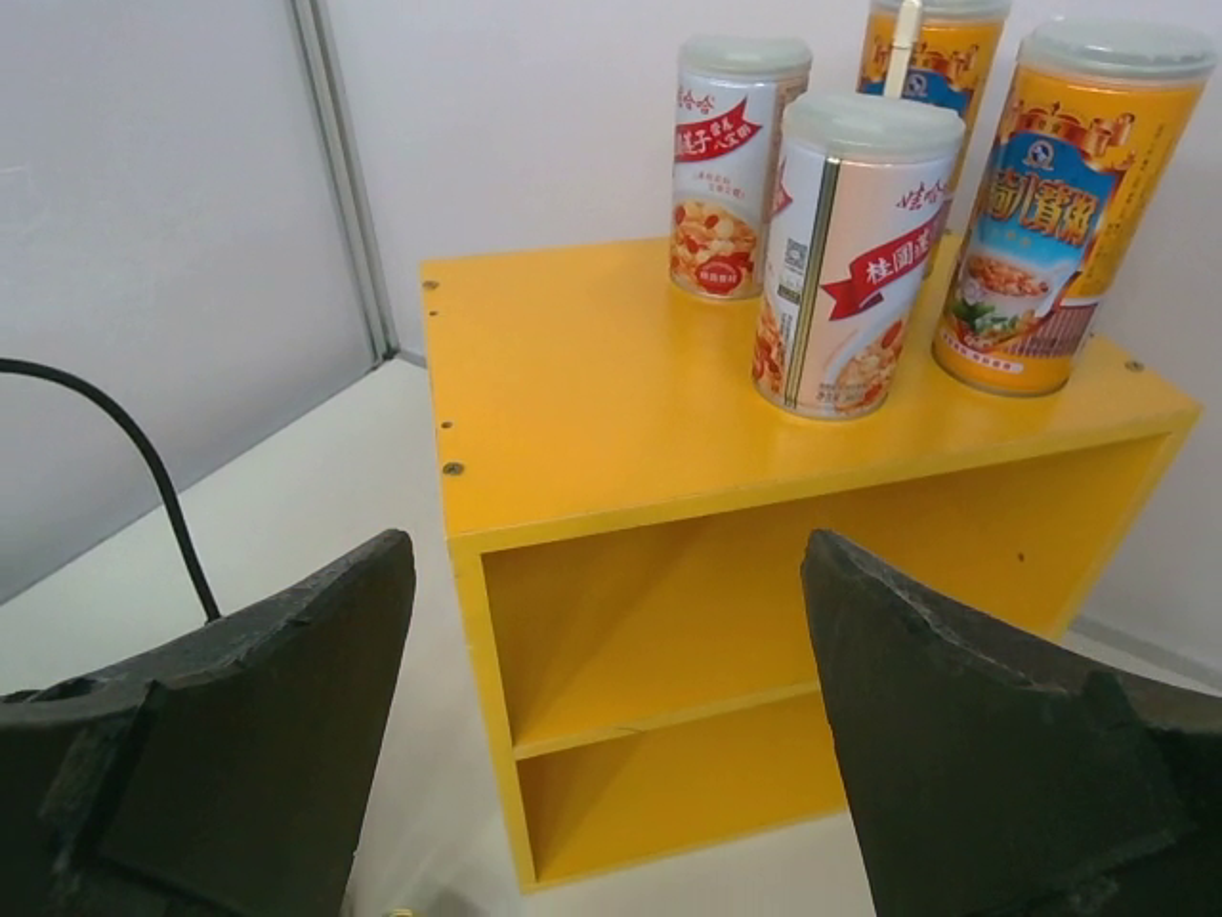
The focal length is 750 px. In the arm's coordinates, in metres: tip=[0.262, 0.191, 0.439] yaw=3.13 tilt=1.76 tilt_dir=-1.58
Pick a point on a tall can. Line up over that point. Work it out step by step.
Tall can: at (1104, 90)
Going straight down, the gripper lands at: (610, 765)
Gap right in the image: about 0.179 m
Gap up in the image: about 0.182 m
Image right, in the arm's axes = (cos(yaw), sin(yaw)) = (cos(3.13), sin(3.13)) = (-1.000, 0.012)
Image up, in the arm's axes = (-sin(yaw), cos(yaw)) = (-0.012, -1.000)
Move = gap right * image right + gap up * image up = 0.179 * (-1.000, 0.012) + 0.182 * (-0.012, -1.000) = (-0.181, -0.180) m
Target = tip + move = (0.262, 0.191) + (-0.181, -0.180) = (0.081, 0.011) m
Length of the move = sqrt((-0.181)^2 + (-0.180)^2) = 0.255 m
Already lined up (within 0.02 m)? 0.255 >= 0.02, so no
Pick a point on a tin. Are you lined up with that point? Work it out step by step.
Tin: at (867, 161)
Going straight down, the gripper lands at: (610, 765)
Gap right in the image: about 0.092 m
Gap up in the image: about 0.163 m
Image right, in the arm's axes = (cos(yaw), sin(yaw)) = (cos(3.13), sin(3.13)) = (-1.000, 0.012)
Image up, in the arm's axes = (-sin(yaw), cos(yaw)) = (-0.012, -1.000)
Move = gap right * image right + gap up * image up = 0.092 * (-1.000, 0.012) + 0.163 * (-0.012, -1.000) = (-0.094, -0.162) m
Target = tip + move = (0.262, 0.191) + (-0.094, -0.162) = (0.168, 0.029) m
Length of the move = sqrt((-0.094)^2 + (-0.162)^2) = 0.187 m
Lined up (within 0.02 m)? 0.187 >= 0.02, so no
